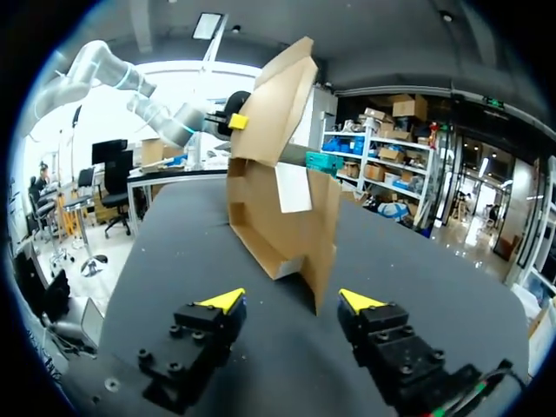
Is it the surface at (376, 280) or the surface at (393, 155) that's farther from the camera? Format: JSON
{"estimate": "surface at (393, 155)"}

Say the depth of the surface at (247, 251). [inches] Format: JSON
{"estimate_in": 11.1}

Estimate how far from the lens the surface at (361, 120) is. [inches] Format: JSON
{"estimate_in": 112.0}

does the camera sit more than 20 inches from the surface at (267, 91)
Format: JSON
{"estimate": false}

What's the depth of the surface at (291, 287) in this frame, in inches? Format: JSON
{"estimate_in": 8.6}

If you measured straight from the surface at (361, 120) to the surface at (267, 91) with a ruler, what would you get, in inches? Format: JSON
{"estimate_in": 135.3}

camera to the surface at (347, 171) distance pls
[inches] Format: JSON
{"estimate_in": 122.4}

